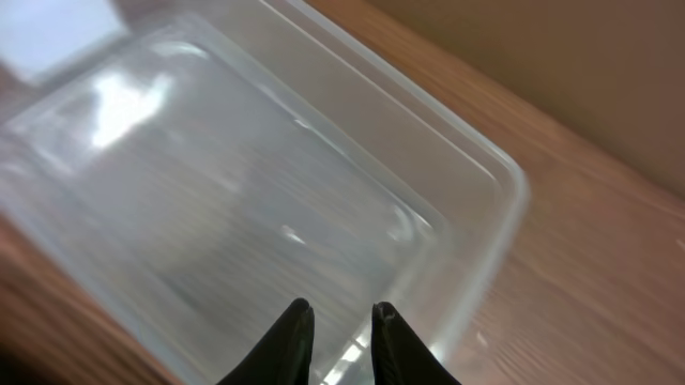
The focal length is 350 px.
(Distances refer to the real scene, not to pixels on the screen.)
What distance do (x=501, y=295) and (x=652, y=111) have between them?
21.1 centimetres

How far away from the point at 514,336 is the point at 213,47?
0.35 meters

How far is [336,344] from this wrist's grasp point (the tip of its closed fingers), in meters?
0.16

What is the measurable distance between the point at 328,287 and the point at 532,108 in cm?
28.1

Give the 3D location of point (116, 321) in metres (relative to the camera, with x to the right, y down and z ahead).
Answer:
(-0.149, 0.084, 0.225)

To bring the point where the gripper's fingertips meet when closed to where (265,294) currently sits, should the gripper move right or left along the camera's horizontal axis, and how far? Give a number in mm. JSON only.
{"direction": "left", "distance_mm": 54}

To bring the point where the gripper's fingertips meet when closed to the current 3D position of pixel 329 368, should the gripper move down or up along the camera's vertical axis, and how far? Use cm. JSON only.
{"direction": "down", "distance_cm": 8.5}

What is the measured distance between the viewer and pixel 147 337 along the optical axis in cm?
22.4

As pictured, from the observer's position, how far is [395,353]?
0.07 metres

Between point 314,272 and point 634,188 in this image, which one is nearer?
point 314,272

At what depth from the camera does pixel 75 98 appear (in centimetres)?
27.9

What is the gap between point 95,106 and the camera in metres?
0.28

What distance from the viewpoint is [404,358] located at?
0.06 metres

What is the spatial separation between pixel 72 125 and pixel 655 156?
51.4cm

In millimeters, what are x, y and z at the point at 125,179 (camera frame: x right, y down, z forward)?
(-165, -11, 261)

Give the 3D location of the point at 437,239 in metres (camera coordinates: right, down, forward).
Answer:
(0.077, 0.037, 0.285)

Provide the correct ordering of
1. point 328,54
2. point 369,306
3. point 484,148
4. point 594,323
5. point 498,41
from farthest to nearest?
1. point 498,41
2. point 594,323
3. point 369,306
4. point 328,54
5. point 484,148

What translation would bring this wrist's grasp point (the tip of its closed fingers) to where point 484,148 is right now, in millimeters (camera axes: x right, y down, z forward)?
(82, -60, 105)

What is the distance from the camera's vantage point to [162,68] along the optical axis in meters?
0.30

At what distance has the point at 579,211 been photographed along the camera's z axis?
1.050 ft

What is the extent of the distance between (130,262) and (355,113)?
0.630 ft

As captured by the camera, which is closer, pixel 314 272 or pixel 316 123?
pixel 314 272

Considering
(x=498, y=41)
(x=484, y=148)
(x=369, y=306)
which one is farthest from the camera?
(x=498, y=41)

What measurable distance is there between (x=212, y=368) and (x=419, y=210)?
190 mm

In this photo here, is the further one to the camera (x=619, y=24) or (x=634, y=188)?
(x=634, y=188)

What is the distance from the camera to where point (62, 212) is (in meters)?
0.24

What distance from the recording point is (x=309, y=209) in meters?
0.28
